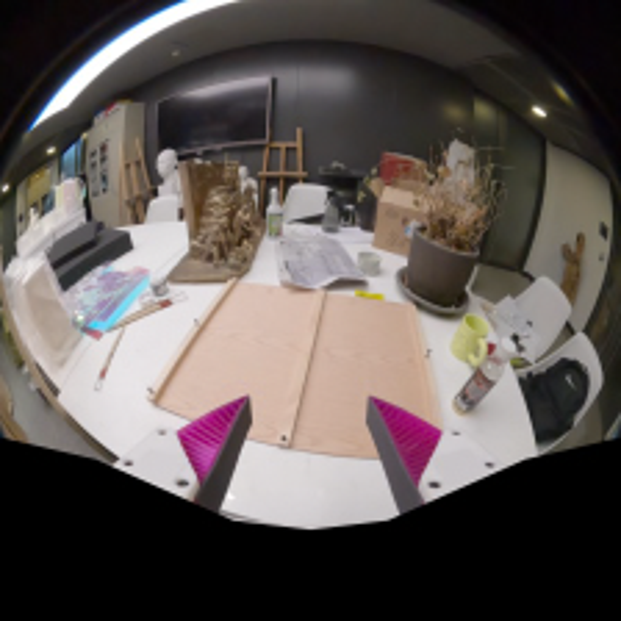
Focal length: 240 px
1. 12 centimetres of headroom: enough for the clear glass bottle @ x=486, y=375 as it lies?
nope
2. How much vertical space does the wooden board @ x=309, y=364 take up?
1.8 centimetres
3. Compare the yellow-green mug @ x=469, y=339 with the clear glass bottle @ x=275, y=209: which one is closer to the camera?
the yellow-green mug
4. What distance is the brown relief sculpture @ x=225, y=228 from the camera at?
72.7 centimetres
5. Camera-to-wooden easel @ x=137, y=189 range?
208.4 centimetres
